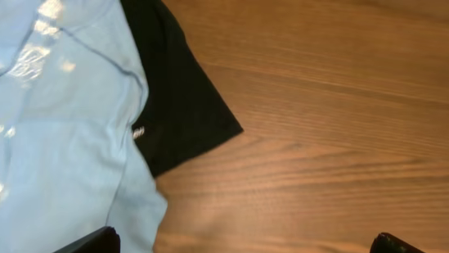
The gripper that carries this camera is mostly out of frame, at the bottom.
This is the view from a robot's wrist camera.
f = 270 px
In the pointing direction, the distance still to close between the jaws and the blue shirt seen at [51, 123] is 16.4cm.
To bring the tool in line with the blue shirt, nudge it left.
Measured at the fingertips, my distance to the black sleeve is 24.9cm.
